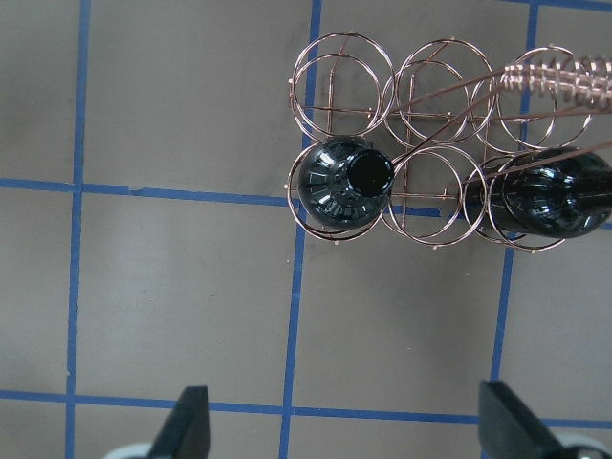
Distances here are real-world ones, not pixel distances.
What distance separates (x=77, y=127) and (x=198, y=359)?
0.285m

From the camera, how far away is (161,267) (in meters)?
0.488

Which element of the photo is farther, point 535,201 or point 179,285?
point 179,285

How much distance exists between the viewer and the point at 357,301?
49.9 cm

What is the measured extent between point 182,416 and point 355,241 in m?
0.381

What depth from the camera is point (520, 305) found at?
50.7cm

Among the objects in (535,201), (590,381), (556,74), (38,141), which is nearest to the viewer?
(556,74)

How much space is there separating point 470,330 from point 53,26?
1.849 ft

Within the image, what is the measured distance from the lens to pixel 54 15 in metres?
0.460

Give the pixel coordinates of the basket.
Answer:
(463,119)

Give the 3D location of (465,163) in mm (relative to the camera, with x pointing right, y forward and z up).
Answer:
(170, 489, 69)

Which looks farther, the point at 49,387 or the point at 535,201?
the point at 49,387

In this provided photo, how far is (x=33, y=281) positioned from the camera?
0.484 metres

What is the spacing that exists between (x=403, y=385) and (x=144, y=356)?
0.971 feet

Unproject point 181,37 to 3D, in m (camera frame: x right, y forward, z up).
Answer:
(-0.138, 0.467, 0.200)

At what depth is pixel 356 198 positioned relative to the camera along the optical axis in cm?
24.7

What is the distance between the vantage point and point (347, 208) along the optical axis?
31.9 centimetres

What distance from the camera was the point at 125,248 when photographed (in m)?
0.485
